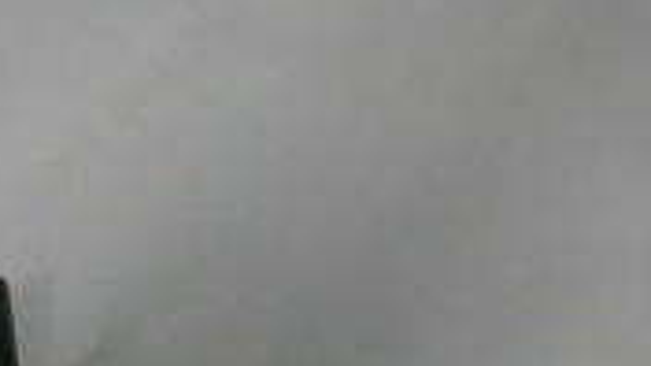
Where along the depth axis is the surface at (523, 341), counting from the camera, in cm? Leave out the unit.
10.5
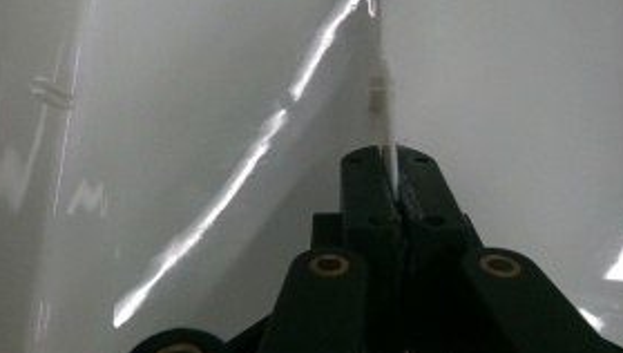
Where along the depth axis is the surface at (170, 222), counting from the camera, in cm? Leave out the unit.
14.3
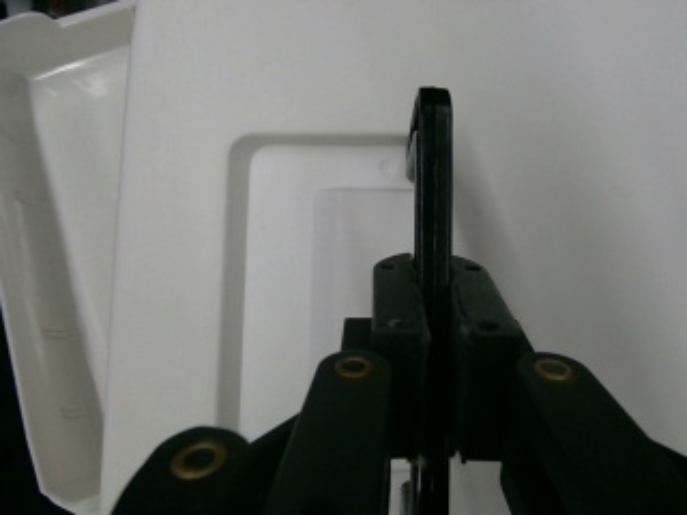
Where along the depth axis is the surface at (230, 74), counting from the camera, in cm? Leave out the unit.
15.0
